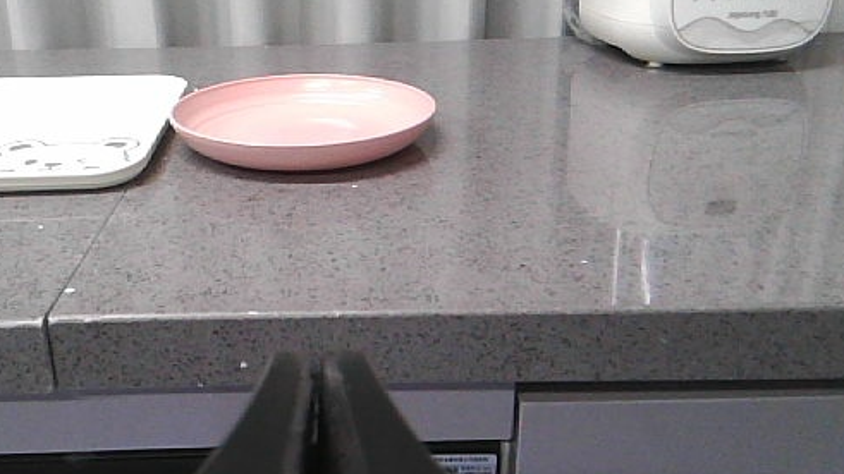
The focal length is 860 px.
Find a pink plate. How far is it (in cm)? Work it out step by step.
Location: (294, 121)
Opposite edges: (172, 122), (428, 122)
Size in pixels = 428 − 172 = 256 px
True size ≈ 18.4 cm
Distance from the camera = focal length × true size ÷ size in pixels = 860 × 18.4 ÷ 256 = 61.8 cm
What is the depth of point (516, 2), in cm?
102.0
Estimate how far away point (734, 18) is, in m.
0.76
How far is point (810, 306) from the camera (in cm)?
39.3
